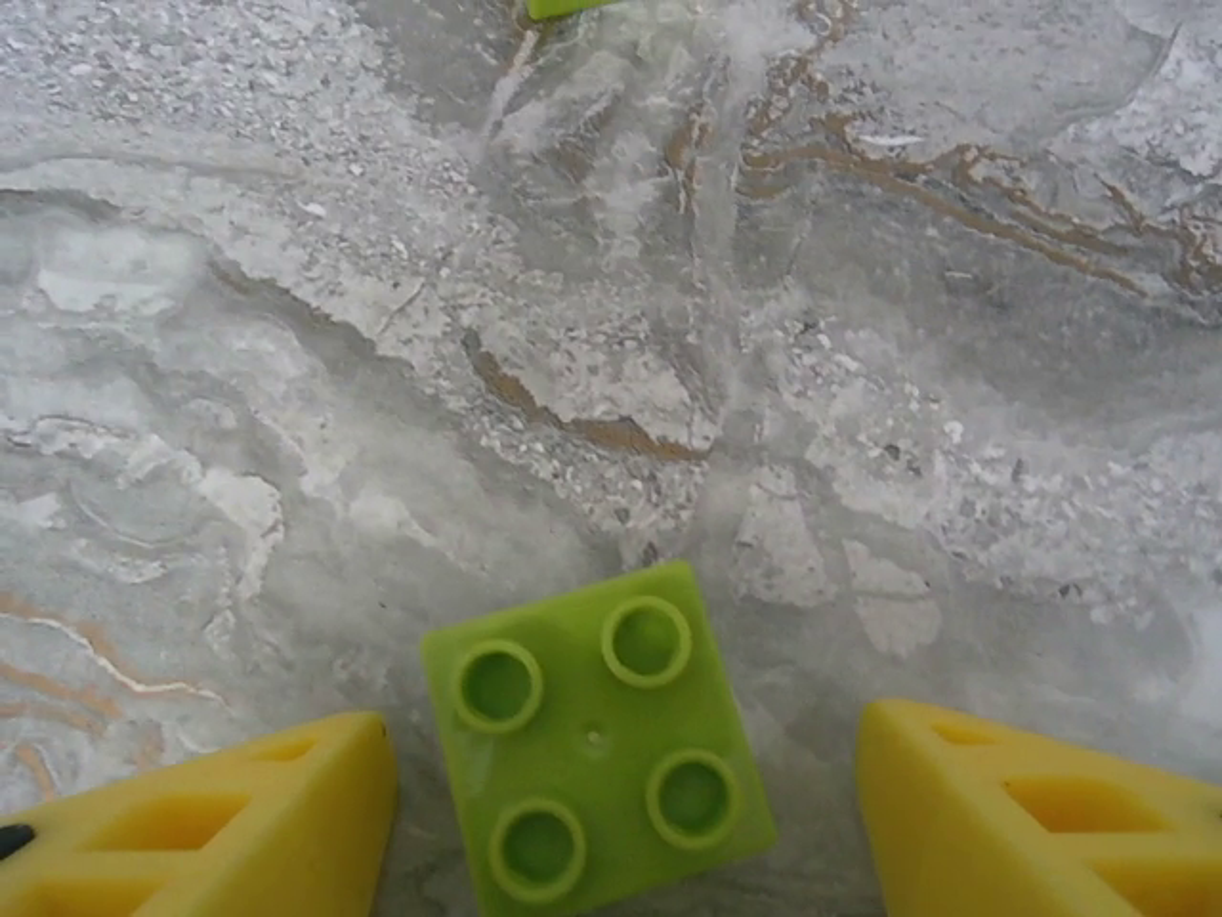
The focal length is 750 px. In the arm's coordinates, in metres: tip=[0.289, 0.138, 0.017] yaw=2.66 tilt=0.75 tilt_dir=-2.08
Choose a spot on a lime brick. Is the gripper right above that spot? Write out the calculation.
Lime brick: at (596, 736)
Going straight down, the gripper lands at: (621, 741)
Offset right in the picture ≈ -0.003 m
Offset up in the picture ≈ 0.002 m
Picture right, in the arm's axes = (cos(yaw), sin(yaw)) = (cos(2.66), sin(2.66)) = (-0.886, 0.463)
Picture up, in the arm's axes = (-sin(yaw), cos(yaw)) = (-0.463, -0.886)
Move = offset right × picture right + offset up × picture up = -0.003 × (-0.886, 0.463) + 0.002 × (-0.463, -0.886) = (0.002, -0.003) m
Target = tip + move = (0.289, 0.138) + (0.002, -0.003) = (0.291, 0.135) m
Distance to move = √(0.002² + (-0.003)²) = 0.004 m
Lined up (within 0.02 m)? 0.004 < 0.02, so yes
